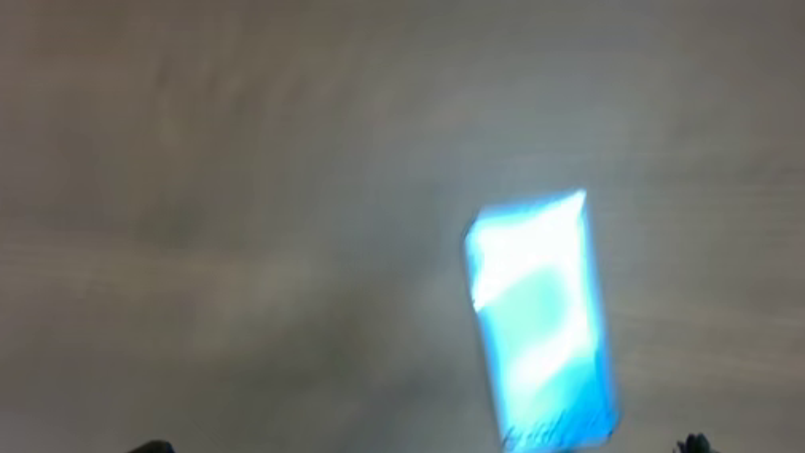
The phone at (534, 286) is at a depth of 342 mm.
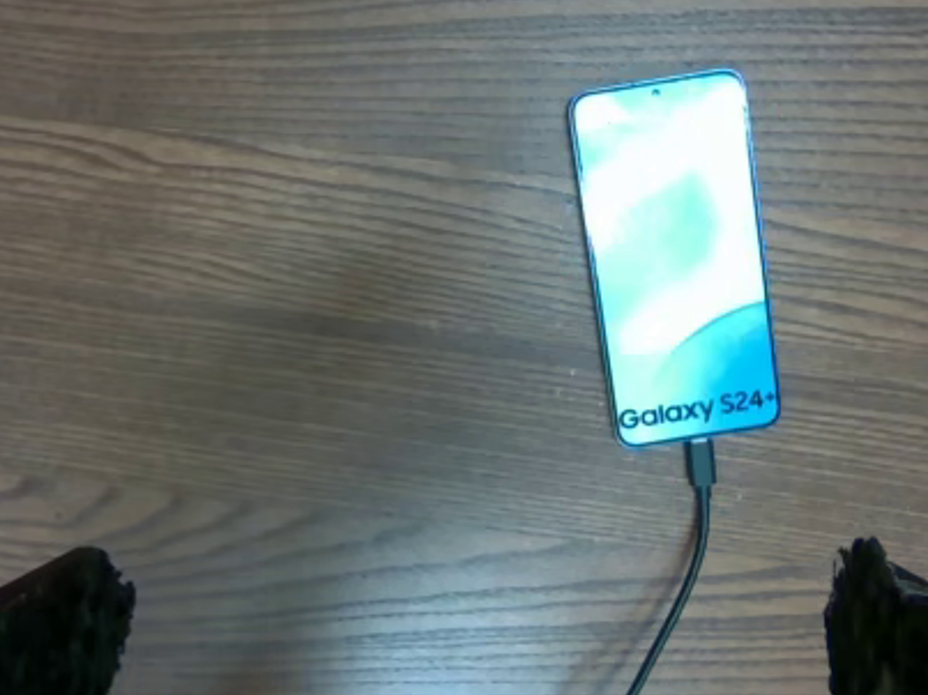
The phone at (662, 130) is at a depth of 319 mm.
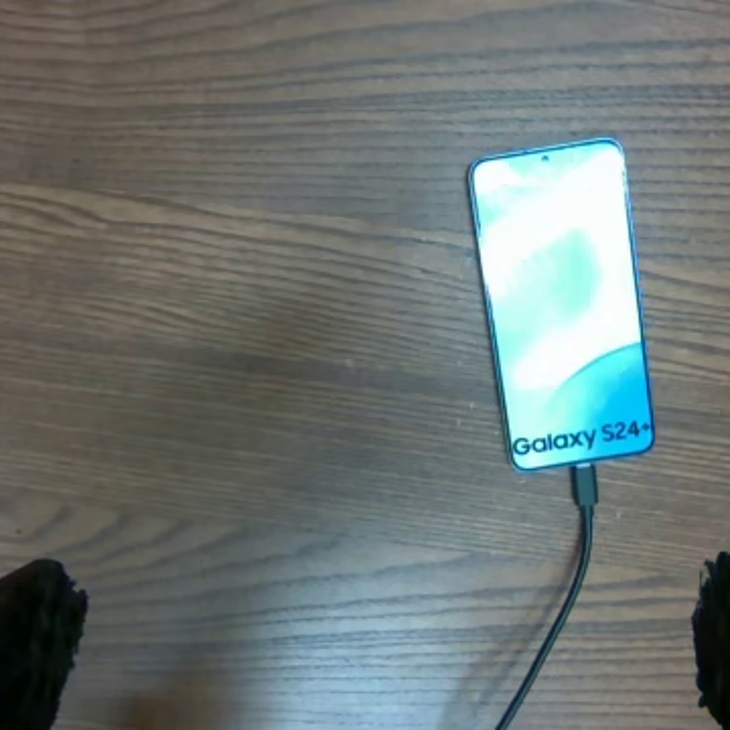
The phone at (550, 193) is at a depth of 319 mm.
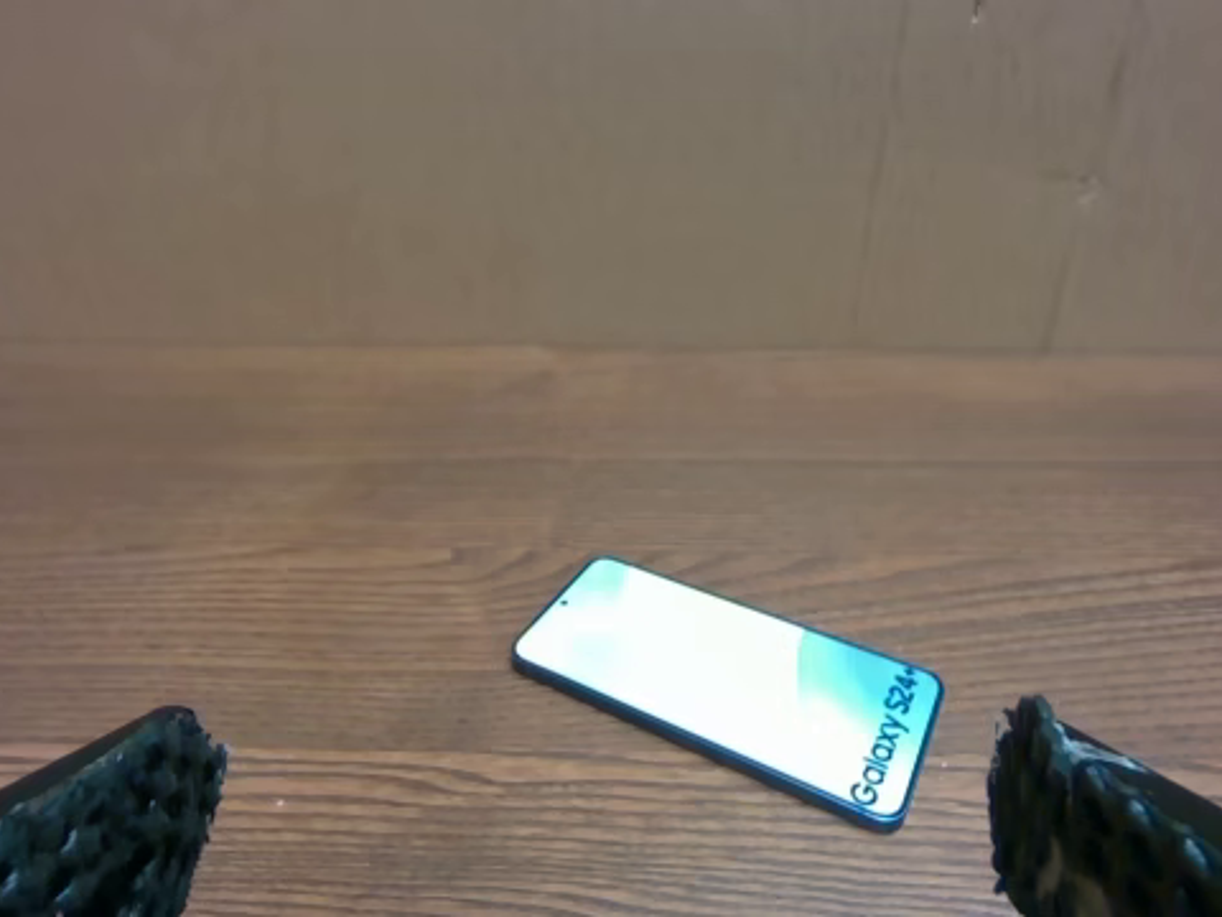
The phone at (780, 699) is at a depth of 309 mm.
